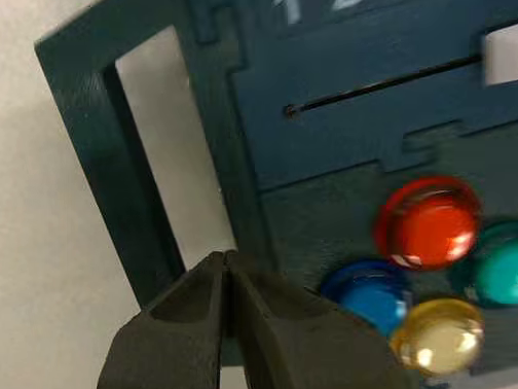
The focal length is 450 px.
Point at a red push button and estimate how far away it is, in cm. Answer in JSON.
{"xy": [429, 218], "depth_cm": 13.2}
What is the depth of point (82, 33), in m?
0.116
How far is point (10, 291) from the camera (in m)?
0.239
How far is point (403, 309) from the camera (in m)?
0.145
